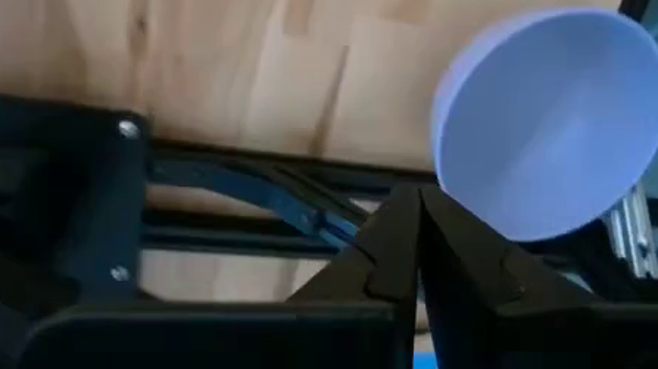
In this wrist-cam shot, is the bowl seen at 555,122 on the left or the right side of the fingers?
Answer: Pretty sure it's right.
How far in front of the tool tip does the bowl seen at 555,122 sit along the gripper's pointing direction, ignoring sideways offset?
Answer: The bowl seen at 555,122 is 19.9 cm ahead.
